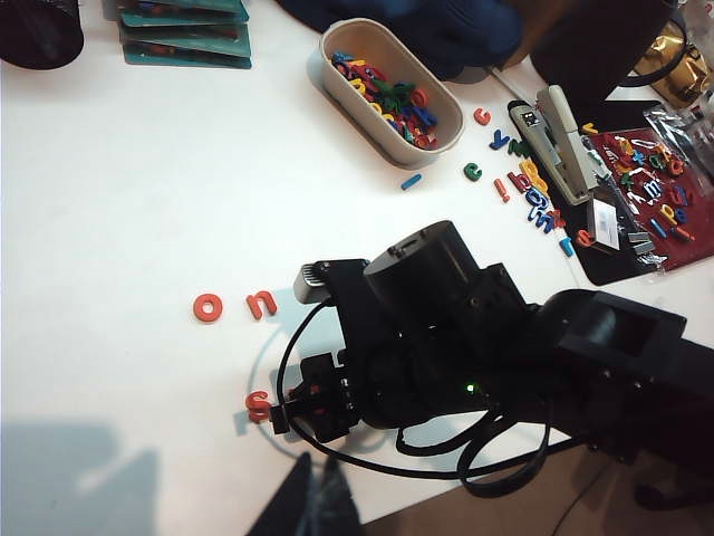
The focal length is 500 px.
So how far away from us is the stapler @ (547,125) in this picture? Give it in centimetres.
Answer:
70.0 centimetres
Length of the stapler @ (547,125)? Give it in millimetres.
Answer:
150 millimetres
